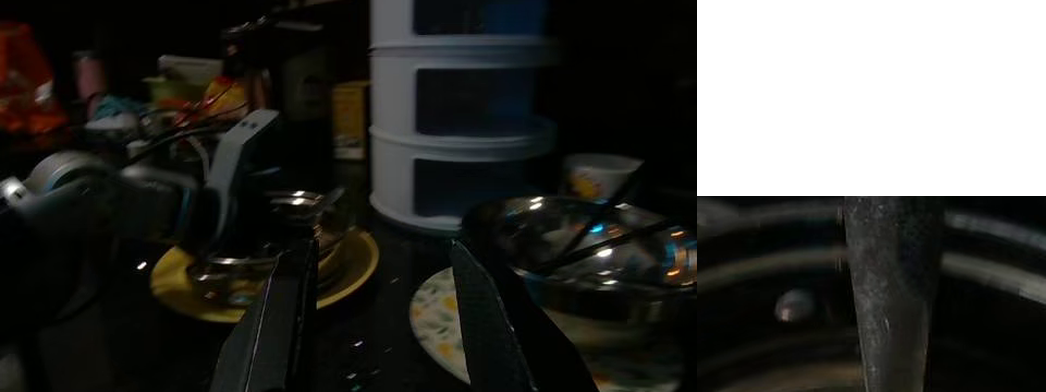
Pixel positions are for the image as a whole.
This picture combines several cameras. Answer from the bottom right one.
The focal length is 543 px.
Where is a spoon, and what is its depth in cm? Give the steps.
Location: (892, 246)
Edge pixels: (851, 281), (937, 276)
Apparent span = √((937 − 851)² + (281 − 276)²) = 86 px
True span ≈ 1.7 cm
Distance = focal length × true span / apparent span = 543 × 1.7 / 86 = 10.7 cm
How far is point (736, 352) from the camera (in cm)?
15.4
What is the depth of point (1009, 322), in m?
0.14
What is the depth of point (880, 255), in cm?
10.3
